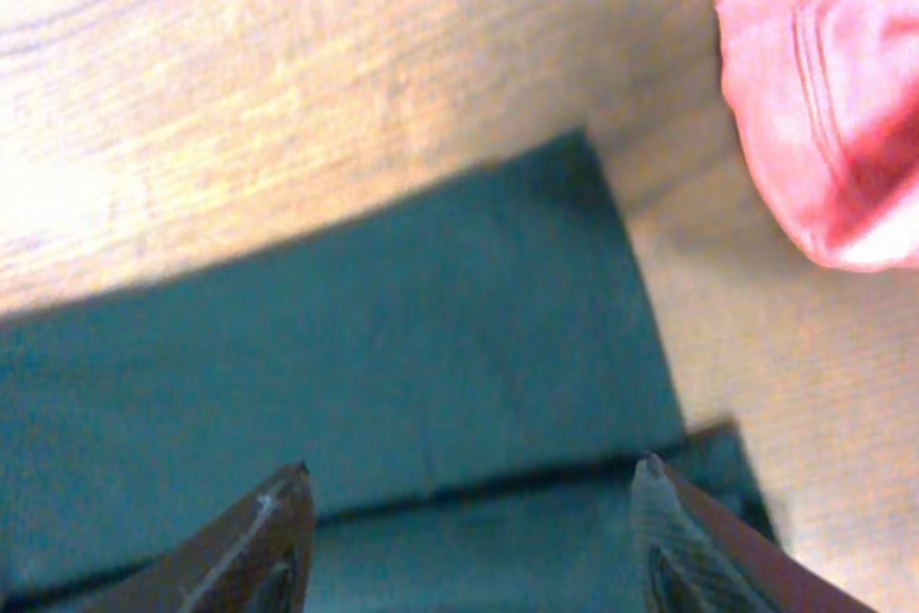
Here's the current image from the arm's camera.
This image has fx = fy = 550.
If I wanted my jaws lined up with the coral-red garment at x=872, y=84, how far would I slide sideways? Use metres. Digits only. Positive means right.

0.134

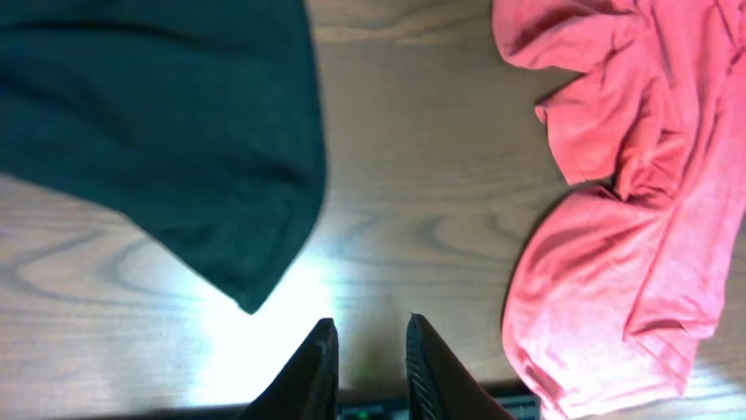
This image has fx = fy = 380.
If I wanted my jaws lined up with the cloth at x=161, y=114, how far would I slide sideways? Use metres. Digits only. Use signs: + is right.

-0.208

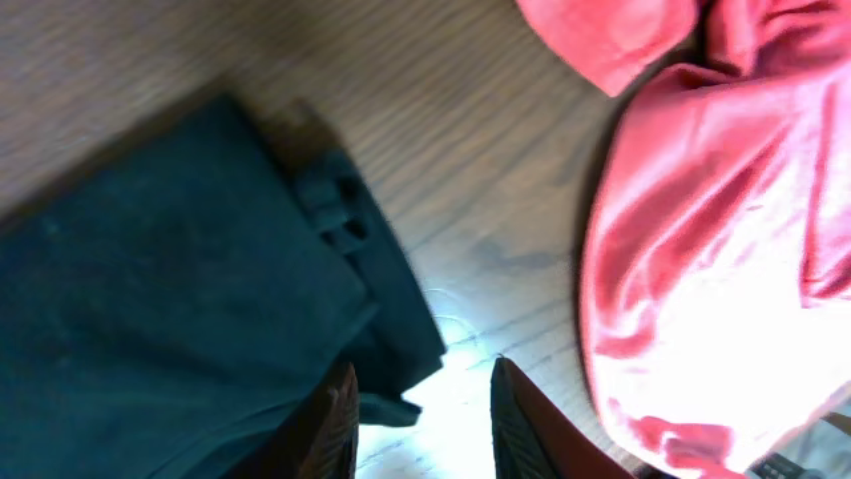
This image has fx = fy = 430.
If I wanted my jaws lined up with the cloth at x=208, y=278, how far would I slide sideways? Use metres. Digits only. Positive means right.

-0.089

